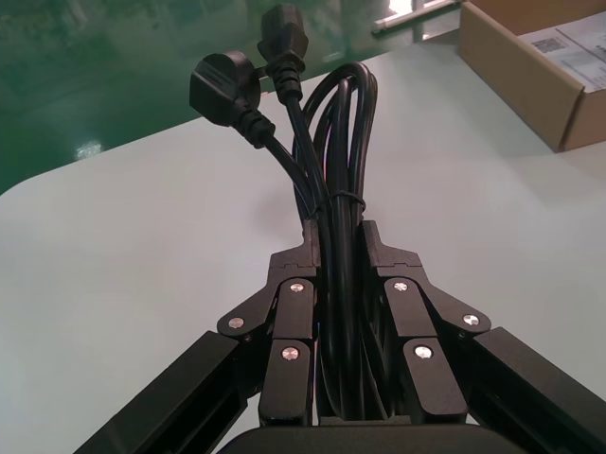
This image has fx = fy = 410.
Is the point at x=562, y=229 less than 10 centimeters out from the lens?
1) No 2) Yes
1) No
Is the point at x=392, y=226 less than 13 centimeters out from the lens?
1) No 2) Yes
1) No
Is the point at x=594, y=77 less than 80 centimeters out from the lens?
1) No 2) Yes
2) Yes
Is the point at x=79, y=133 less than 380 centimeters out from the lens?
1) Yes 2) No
1) Yes
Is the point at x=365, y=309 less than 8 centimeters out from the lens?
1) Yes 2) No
2) No
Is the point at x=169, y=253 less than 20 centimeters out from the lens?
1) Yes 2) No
2) No
